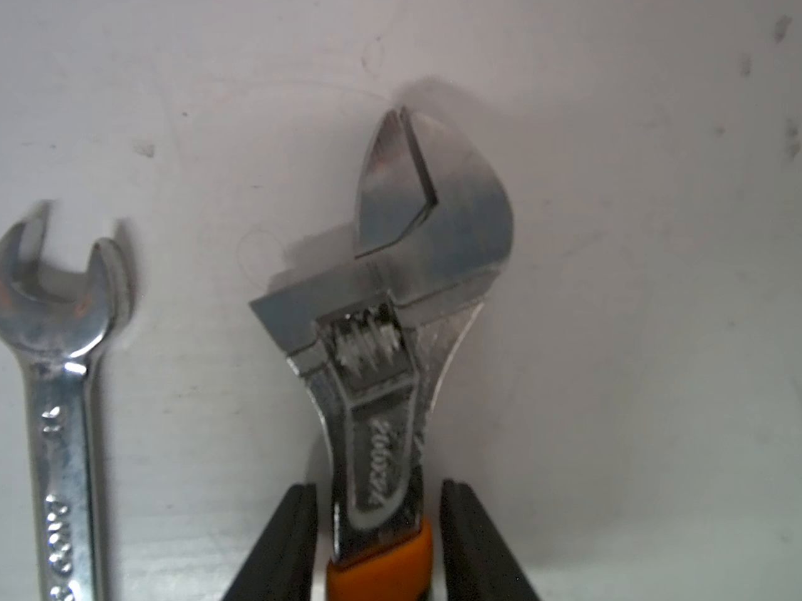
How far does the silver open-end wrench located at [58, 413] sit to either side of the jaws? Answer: Approximately 6.8 centimeters to the left.
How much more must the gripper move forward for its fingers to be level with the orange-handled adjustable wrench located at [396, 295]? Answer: About 0.6 centimeters along the axis.
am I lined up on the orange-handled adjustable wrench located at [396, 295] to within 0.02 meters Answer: nope
